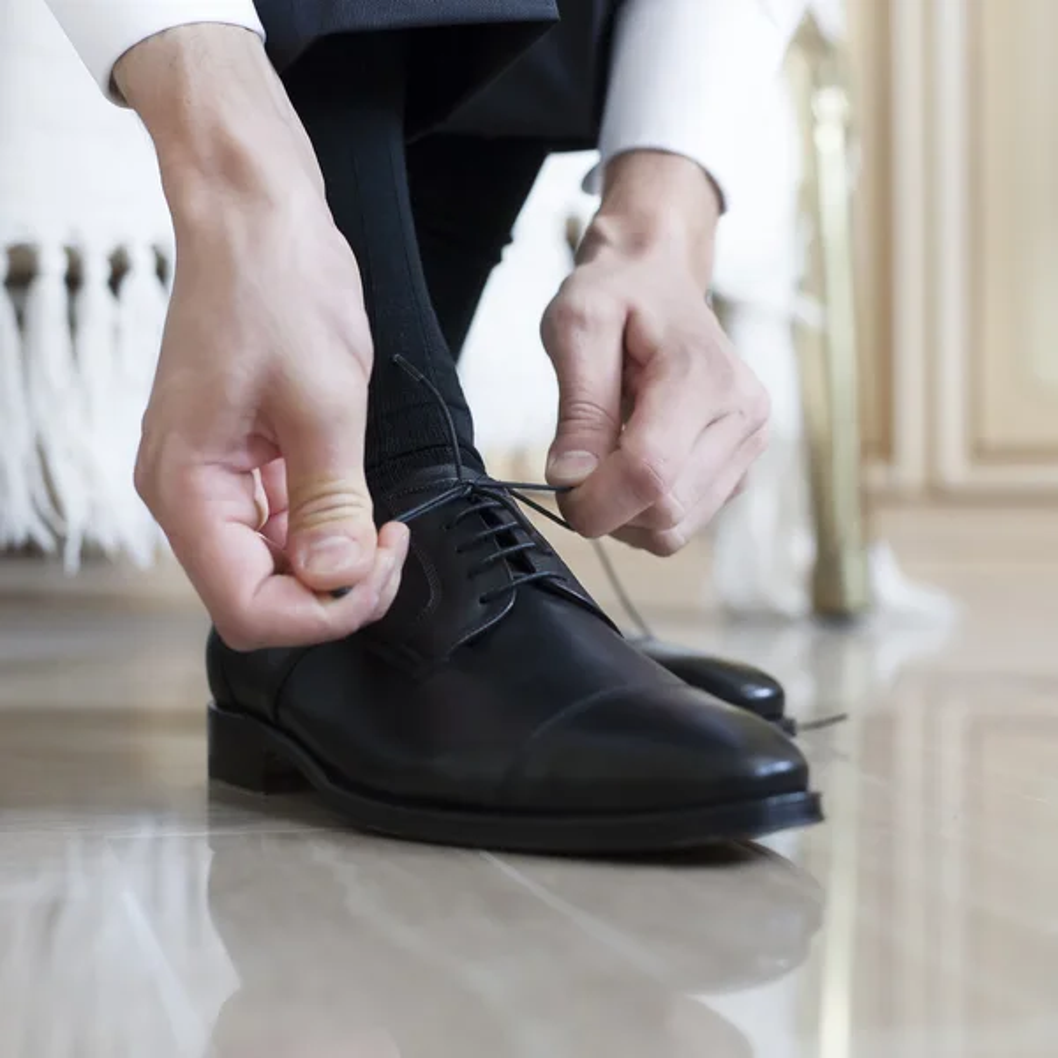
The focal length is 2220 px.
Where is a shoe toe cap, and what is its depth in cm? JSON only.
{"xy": [653, 757], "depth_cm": 82.2}
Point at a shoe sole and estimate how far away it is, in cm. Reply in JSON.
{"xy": [501, 833], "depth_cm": 84.5}
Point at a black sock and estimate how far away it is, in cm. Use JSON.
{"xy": [383, 245], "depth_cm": 94.1}
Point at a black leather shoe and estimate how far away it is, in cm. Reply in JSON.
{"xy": [499, 706], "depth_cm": 86.5}
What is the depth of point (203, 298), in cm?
77.9
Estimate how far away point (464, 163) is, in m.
1.165
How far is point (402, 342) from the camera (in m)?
0.940
